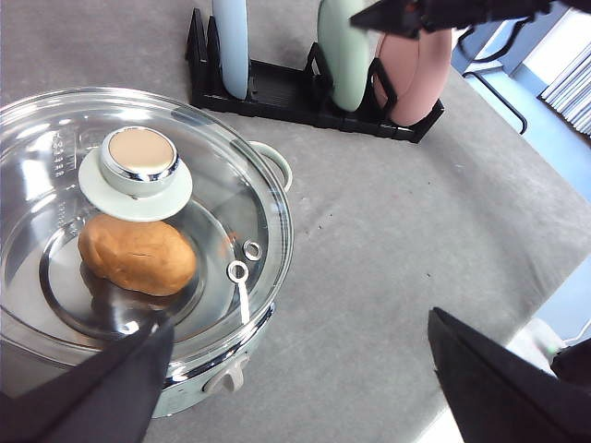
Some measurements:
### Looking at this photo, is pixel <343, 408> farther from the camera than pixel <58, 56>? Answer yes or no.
No.

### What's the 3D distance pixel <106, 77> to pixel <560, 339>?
73.2 cm.

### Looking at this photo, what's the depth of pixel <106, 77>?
57.1 cm.

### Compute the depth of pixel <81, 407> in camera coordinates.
8.0 cm.

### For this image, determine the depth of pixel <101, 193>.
26.8 cm.

